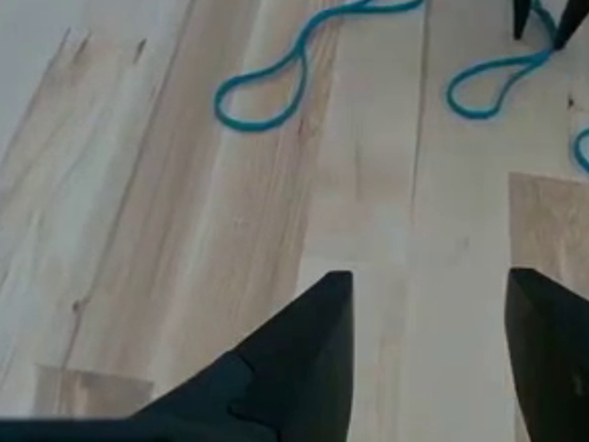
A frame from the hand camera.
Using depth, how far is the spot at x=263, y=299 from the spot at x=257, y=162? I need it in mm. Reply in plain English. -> I get 65 mm.
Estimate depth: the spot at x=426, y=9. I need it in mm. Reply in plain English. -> Around 345 mm.
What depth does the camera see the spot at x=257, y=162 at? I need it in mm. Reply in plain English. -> The camera is 292 mm from the spot at x=257, y=162.
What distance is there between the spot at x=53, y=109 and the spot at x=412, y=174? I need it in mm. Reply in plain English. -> Just about 163 mm.
